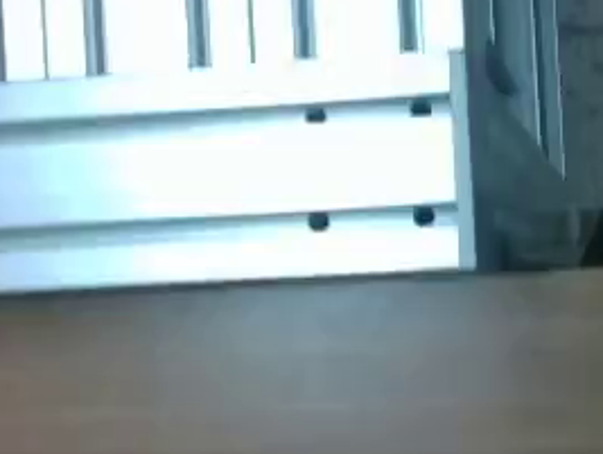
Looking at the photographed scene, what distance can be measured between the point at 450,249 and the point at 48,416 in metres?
0.160

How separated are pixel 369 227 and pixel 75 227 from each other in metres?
0.084

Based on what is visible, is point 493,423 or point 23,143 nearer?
point 23,143

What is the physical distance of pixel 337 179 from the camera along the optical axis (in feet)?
1.251

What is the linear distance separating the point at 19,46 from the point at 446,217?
0.132 m

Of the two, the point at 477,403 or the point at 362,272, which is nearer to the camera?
the point at 362,272

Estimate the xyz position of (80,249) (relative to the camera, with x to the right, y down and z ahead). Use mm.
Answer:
(-63, 6, 400)

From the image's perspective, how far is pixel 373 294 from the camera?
17.17 inches

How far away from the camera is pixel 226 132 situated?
0.389 meters

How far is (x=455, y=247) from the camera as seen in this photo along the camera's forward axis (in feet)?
1.230

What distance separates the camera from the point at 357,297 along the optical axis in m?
0.437

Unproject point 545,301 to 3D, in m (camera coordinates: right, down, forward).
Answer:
(0.076, 0.023, 0.424)

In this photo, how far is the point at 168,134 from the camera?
392 millimetres

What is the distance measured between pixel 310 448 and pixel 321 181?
0.101 m

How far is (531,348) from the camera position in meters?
0.425

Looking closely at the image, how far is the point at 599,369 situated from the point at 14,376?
0.190m

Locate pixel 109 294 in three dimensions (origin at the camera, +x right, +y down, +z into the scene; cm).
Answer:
(-6.1, 2.2, 45.2)

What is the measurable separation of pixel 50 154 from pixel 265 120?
6.3cm

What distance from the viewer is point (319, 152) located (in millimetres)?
383

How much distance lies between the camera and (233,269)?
0.391m

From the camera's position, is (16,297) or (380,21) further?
(16,297)
